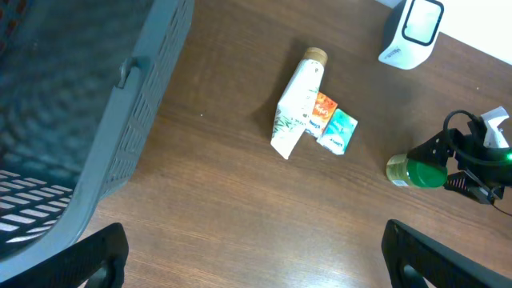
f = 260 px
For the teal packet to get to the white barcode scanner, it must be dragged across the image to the right.
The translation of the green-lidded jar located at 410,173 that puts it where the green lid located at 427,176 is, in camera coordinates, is 2 centimetres right, 0 centimetres down and 2 centimetres back.
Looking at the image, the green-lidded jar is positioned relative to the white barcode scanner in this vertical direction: down.
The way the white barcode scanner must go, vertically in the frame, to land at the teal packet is down.
